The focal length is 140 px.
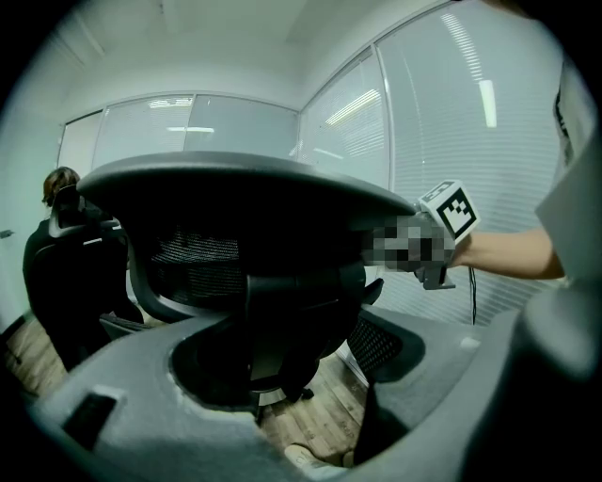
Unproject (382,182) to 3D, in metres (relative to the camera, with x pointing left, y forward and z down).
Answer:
(-0.433, 0.676, -0.309)

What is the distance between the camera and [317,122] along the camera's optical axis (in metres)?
1.150

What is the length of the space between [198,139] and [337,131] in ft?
4.367

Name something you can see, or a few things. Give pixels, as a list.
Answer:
- chair (245, 207)

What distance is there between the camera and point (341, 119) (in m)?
0.870

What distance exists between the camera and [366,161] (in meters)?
0.749

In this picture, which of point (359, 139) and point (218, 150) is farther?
point (218, 150)

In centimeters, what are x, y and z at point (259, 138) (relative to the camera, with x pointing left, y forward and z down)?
(47.0, 133.7, -110.8)

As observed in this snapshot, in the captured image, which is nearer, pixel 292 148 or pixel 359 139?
pixel 359 139

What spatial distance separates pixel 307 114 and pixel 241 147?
828 mm

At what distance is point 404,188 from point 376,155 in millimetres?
264

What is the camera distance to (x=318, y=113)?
1.122 m

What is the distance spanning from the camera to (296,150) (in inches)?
60.56

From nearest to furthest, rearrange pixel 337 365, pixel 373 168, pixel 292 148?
pixel 373 168, pixel 337 365, pixel 292 148

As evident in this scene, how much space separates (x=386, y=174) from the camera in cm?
64.8

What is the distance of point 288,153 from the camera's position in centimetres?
151.8

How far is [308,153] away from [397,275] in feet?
4.357

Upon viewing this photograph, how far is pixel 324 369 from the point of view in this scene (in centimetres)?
85.9
